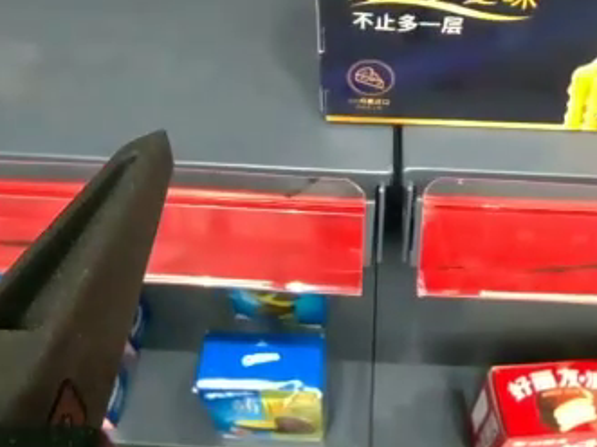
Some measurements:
Is the small blue box at (260, 381) small enough across to fit a 4 centimetres opening?
No.
